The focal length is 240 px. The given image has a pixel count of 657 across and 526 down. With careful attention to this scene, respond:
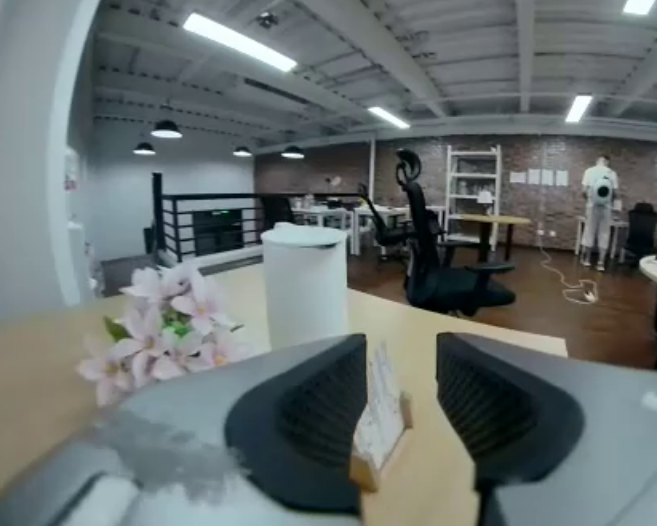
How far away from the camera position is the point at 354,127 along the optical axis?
4954 mm

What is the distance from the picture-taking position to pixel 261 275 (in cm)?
85.7

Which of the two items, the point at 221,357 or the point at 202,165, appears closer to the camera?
the point at 221,357

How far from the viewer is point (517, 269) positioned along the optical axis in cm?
271.7

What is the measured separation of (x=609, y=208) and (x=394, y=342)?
404.7cm

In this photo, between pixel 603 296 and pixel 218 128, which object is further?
pixel 218 128

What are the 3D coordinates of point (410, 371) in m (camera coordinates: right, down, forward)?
(0.126, 0.186, 0.383)

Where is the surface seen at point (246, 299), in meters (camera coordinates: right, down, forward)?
(-0.220, 0.101, 0.676)

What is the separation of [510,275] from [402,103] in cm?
342.7

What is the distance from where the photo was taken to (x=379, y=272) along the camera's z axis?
304.1cm

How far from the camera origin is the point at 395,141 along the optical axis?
455.8 centimetres

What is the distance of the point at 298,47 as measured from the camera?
7.970ft

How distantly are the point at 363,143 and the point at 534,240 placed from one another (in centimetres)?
416.6

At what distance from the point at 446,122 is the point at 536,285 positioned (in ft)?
11.437

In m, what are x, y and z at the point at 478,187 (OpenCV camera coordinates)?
(2.793, -1.352, 3.777)

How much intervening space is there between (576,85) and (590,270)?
2.830m

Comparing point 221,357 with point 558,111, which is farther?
point 558,111

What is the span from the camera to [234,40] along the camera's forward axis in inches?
63.57

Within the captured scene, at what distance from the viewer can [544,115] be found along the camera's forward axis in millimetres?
2475

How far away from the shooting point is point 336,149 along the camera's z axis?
5.379 metres

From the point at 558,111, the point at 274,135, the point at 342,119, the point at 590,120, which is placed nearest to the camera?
the point at 590,120

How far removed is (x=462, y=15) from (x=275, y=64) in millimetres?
2024

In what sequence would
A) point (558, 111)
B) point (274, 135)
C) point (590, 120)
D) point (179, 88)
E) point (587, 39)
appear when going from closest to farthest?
1. point (587, 39)
2. point (590, 120)
3. point (558, 111)
4. point (179, 88)
5. point (274, 135)
